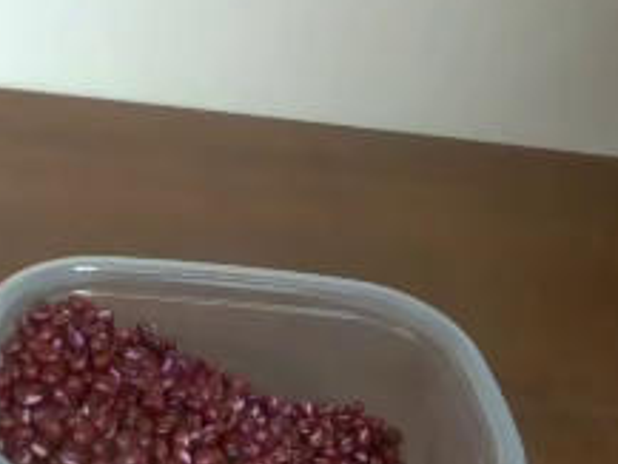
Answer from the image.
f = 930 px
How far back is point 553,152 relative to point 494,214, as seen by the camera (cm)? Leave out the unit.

11.1

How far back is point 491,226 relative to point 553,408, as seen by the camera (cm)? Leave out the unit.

14.3

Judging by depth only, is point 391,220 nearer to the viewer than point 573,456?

No

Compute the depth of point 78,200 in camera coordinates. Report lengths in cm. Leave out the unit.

49.1

